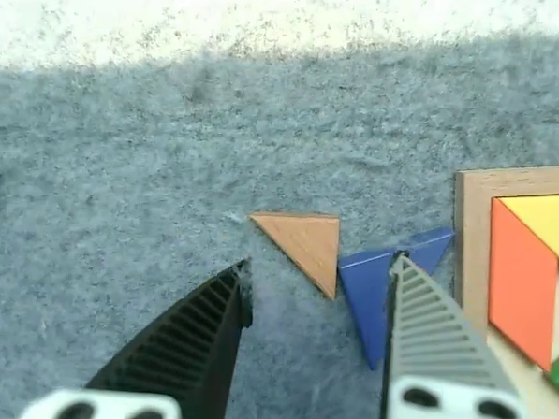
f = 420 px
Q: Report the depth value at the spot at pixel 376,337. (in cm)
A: 16.8
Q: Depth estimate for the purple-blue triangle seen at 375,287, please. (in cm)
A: 16.4
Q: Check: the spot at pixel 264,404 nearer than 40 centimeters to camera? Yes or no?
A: yes
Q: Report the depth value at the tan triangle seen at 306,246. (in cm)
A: 16.1
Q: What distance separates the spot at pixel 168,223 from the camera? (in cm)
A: 16.7
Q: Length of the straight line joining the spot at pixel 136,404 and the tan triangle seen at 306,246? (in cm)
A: 9.7
